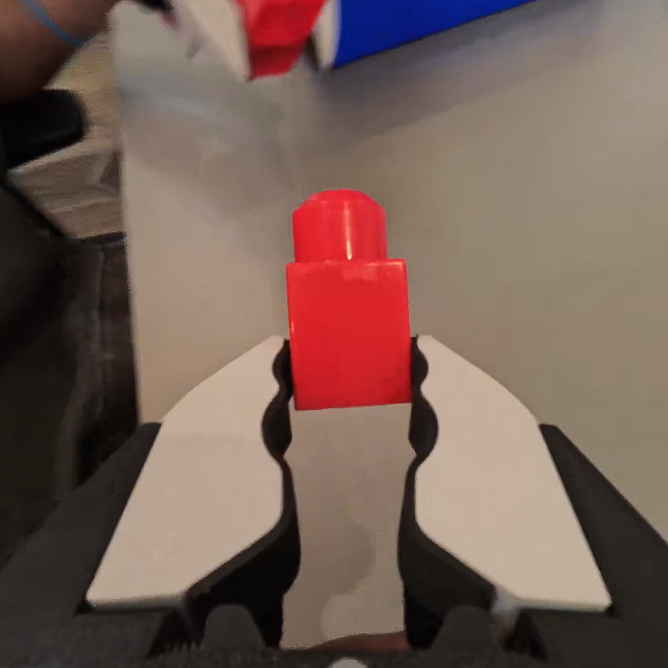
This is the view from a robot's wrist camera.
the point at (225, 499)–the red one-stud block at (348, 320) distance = 6 centimeters.
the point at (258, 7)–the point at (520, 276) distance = 20 centimeters.
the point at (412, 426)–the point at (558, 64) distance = 38 centimeters.
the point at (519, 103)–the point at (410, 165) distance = 10 centimeters.
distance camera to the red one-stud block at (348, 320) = 12 centimeters.
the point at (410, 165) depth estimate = 34 centimeters.
